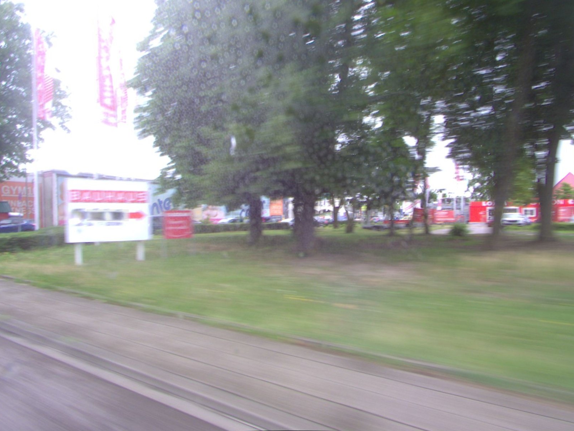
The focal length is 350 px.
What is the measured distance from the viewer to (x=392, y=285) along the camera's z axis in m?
7.27

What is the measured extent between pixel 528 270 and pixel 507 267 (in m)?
0.99

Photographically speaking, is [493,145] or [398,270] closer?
[398,270]

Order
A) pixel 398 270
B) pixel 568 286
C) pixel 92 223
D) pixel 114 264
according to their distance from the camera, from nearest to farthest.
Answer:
pixel 568 286 < pixel 398 270 < pixel 114 264 < pixel 92 223

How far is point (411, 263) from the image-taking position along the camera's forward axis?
11221mm

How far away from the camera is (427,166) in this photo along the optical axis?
22.1 meters

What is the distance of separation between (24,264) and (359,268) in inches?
396

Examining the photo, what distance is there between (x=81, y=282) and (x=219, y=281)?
2.95 meters

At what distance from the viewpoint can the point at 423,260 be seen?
11446mm

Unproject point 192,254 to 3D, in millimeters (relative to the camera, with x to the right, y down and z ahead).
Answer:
(-3607, 1420, 13477)

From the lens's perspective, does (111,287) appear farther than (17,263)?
No

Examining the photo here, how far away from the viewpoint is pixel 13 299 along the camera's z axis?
6.70 meters

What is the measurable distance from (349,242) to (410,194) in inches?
284

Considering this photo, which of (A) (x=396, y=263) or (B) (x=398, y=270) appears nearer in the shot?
(B) (x=398, y=270)

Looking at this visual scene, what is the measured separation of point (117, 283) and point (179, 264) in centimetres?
363

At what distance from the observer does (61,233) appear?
53.8 ft

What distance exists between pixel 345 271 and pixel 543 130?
12.6m

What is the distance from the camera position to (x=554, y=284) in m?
7.13

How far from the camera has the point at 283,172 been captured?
8.66m

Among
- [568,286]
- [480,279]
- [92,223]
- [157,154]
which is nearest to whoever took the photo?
[568,286]

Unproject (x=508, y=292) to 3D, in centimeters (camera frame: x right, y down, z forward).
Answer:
(394, 132, 623)

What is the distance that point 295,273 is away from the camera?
9.19 meters

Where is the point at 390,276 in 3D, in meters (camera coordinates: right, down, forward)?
(2.52, 1.43, 8.48)
